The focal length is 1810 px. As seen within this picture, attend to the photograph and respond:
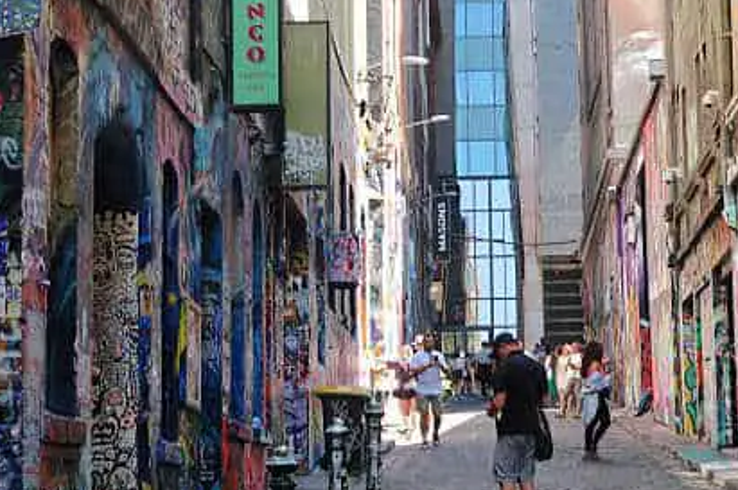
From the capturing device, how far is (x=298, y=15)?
23.8m

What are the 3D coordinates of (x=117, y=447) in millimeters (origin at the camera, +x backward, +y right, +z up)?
(-13070, -1794, -1450)

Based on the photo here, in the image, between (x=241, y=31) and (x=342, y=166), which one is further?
(x=342, y=166)

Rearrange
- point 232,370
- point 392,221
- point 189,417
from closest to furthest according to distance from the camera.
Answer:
1. point 189,417
2. point 232,370
3. point 392,221

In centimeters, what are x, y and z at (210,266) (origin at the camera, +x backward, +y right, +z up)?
(-1695, -147, -20)

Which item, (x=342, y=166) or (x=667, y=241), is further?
(x=667, y=241)

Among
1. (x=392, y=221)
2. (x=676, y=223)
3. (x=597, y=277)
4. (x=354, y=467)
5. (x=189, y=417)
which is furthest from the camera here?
(x=597, y=277)

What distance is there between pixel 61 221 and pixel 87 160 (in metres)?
0.48

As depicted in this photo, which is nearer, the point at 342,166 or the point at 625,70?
the point at 342,166

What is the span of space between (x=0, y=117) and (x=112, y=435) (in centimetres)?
407

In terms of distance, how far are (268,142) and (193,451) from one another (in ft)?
19.3

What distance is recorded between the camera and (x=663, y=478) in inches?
893

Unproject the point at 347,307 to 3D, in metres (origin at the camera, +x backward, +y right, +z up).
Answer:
(-32.72, -0.39, -1.13)

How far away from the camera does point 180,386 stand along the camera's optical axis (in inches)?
587

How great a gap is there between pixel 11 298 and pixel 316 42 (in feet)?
40.2

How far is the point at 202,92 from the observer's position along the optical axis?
617 inches

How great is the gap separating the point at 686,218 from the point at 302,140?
14.5 m

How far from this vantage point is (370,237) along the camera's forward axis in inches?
1602

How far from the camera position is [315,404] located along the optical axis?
25302 mm

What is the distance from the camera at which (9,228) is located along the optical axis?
31.2ft

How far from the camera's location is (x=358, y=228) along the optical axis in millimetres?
35500

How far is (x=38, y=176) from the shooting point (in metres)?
9.76

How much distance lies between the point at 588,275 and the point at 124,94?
2583 inches
